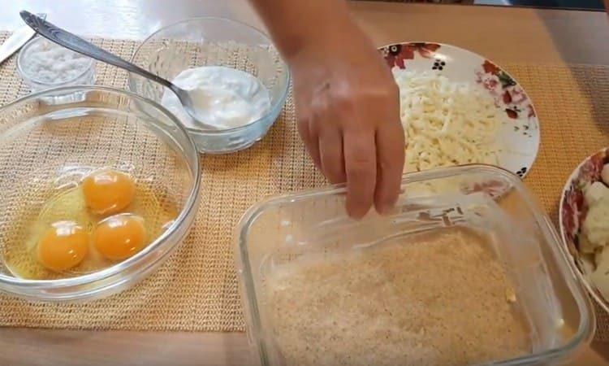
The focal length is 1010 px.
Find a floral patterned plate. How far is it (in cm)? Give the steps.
Pixel: (488, 80)
Edges: (405, 42), (538, 143)
Apparent size = sqrt((538 - 405)^2 + (143 - 42)^2) = 167 px
Actual size ≈ 14.1 cm
Distance from the camera = focal length * actual size / apparent size = 1010 * 14.1 / 167 = 85.3 cm
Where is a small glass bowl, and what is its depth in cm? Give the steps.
Pixel: (215, 53)
Edges: (149, 37), (282, 105)
Apparent size = sqrt((282 - 149)^2 + (105 - 37)^2) = 149 px
Actual size ≈ 12.7 cm
Distance from the camera = focal length * actual size / apparent size = 1010 * 12.7 / 149 = 86.1 cm
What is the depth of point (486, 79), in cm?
85.8
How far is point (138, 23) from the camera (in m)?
0.893
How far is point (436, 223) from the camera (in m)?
0.763
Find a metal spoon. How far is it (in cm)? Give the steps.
Pixel: (105, 58)
Edges: (19, 12), (216, 128)
Apparent size = sqrt((216 - 19)^2 + (128 - 12)^2) = 229 px
Actual size ≈ 17.9 cm
Distance from the camera = focal length * actual size / apparent size = 1010 * 17.9 / 229 = 78.9 cm
